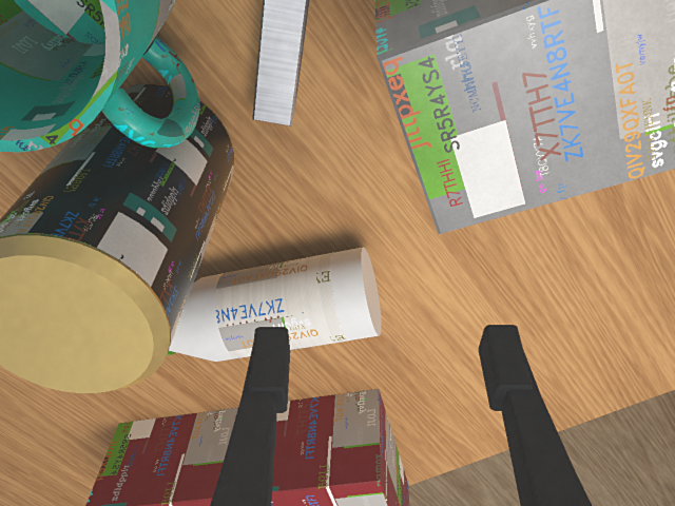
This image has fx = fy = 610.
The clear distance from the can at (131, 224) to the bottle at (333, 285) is 3.3 cm.
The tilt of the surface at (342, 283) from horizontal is 56°.
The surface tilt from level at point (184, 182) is 90°.
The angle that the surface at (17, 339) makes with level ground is 0°.
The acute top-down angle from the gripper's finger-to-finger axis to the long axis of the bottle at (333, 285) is 15°.
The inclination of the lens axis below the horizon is 53°.
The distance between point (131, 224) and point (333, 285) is 11.7 cm.
